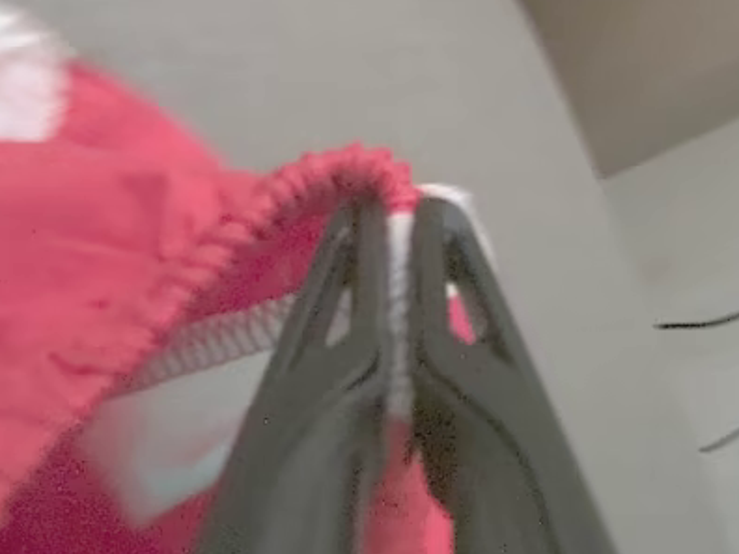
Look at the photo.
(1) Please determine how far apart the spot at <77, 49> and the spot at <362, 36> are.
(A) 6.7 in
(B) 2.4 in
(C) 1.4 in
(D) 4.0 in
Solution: A
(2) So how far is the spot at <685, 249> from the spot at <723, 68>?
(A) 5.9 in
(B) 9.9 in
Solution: B
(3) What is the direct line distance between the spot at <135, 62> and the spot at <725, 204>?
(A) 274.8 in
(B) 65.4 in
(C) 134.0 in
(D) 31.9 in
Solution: D
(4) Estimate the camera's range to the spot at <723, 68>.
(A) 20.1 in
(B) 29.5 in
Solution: B
